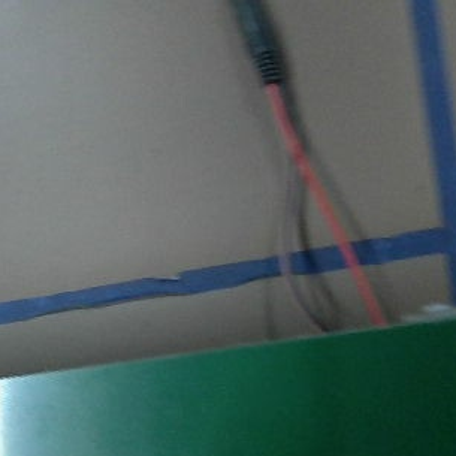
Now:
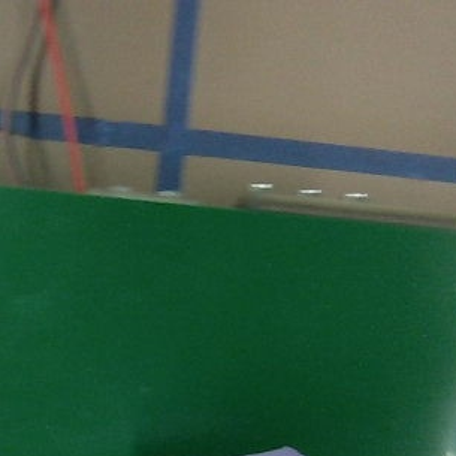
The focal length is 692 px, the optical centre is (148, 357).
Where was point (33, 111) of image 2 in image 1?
[307, 249]
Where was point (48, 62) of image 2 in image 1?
[311, 200]
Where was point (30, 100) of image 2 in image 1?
[302, 240]
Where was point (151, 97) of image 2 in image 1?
[423, 202]
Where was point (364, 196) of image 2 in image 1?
out of view
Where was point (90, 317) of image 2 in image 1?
[445, 446]
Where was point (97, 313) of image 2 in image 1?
[452, 440]
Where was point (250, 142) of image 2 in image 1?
out of view
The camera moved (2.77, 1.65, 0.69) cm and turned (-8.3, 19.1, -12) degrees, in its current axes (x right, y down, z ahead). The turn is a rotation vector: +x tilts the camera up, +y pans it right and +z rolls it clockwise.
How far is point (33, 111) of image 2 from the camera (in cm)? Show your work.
Match in image 1: (307, 249)
Lens distortion: small
Without the rotation = (307, 249) rotated by (8.3, -19.1, 12) degrees = (106, 159)
Shift in x = 106 - 33 = 73 px
Pixels from centre = 106 - 148 = -42 px
Depth = (focal length * move right - pixels from centre * move ahead) / shift = (692 * 2.77 - (-42) * 0.69) / 73 = (1916.84 - (-28.98)) / 73 = 1945.82 / 73 = 26.7 cm
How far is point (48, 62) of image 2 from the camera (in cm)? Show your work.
Match in image 1: (311, 200)
Lens distortion: small
Without the rotation = (311, 200) rotated by (8.3, -19.1, 12) degrees = (120, 111)
Shift in x = 120 - 48 = 72 px
Pixels from centre = 120 - 148 = -28 px
Depth = (focal length * move right - pixels from centre * move ahead) / shift = (692 * 2.77 - (-28) * 0.69) / 72 = (1916.84 - (-19.32)) / 72 = 1936.16 / 72 = 26.9 cm
